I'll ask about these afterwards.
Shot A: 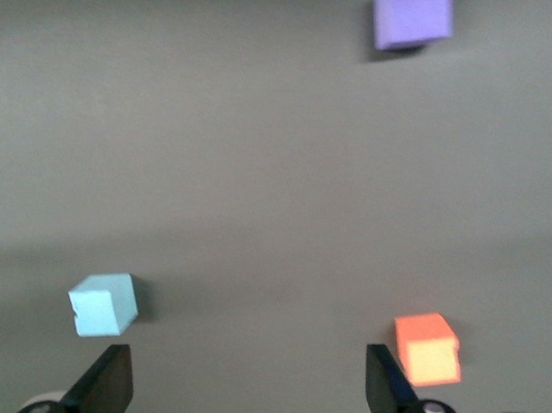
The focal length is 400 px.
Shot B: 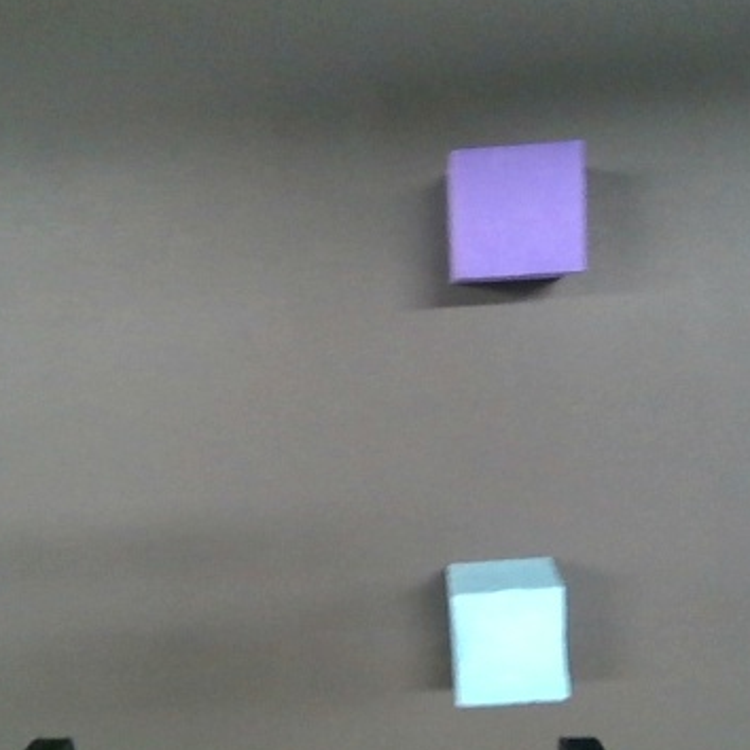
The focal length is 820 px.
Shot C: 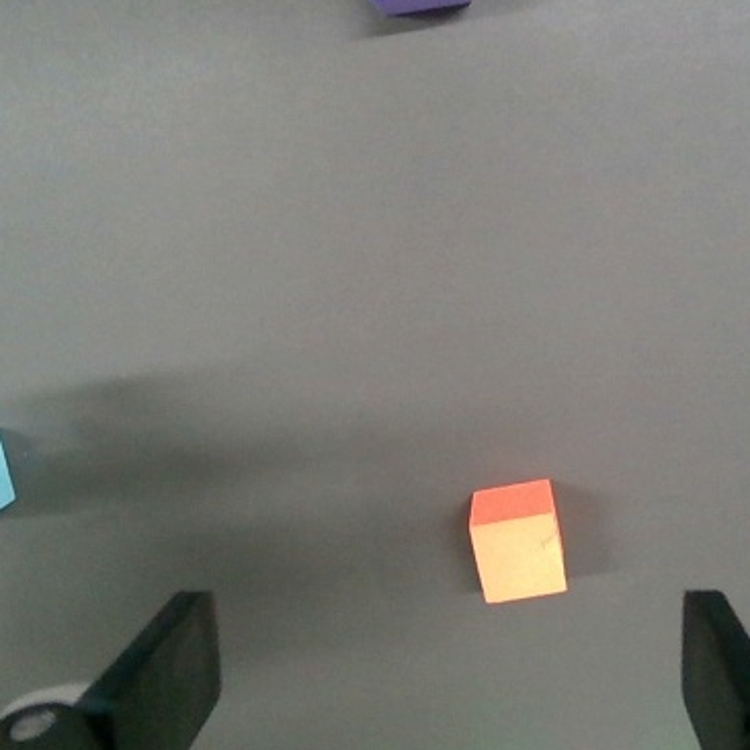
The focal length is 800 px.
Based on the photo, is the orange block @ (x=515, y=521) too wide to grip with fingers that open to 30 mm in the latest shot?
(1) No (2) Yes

(2) Yes

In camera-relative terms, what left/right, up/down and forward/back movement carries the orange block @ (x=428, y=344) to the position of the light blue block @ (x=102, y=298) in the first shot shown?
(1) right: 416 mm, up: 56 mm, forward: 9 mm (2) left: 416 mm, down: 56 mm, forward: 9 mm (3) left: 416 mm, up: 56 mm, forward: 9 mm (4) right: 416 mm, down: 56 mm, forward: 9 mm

(3) left: 416 mm, up: 56 mm, forward: 9 mm

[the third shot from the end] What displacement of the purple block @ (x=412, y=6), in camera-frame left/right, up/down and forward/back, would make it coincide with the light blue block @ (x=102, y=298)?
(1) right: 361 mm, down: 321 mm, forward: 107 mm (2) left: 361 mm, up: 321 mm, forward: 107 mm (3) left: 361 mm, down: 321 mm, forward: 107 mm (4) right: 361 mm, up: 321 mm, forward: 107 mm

(3) left: 361 mm, down: 321 mm, forward: 107 mm

